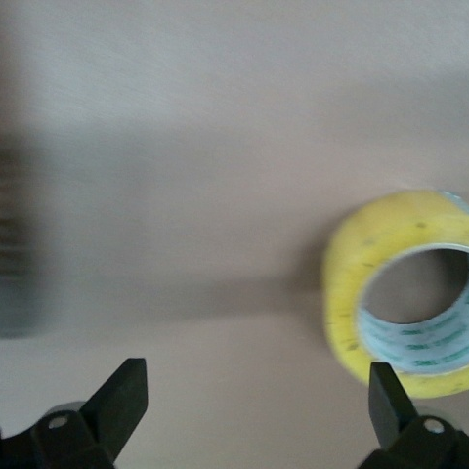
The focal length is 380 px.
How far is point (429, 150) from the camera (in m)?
0.211
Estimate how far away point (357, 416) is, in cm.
28.3
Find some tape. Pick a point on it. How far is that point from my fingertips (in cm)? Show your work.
Where the fingertips would meet: pixel (258, 381), depth ~ 16.4 cm
Tape: pixel (447, 354), depth ~ 22.0 cm
Ahead = object depth - fingertip depth = 22.0 - 16.4 = 5.6 cm
Right of the fingertips ~ 10.7 cm
Down from the fingertips ~ 0.5 cm
Total distance = sqrt(ahead**2 + right**2 + down**2) = sqrt(5.6**2 + 10.7**2 + 0.5**2) = 12.1 cm
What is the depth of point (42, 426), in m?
0.104
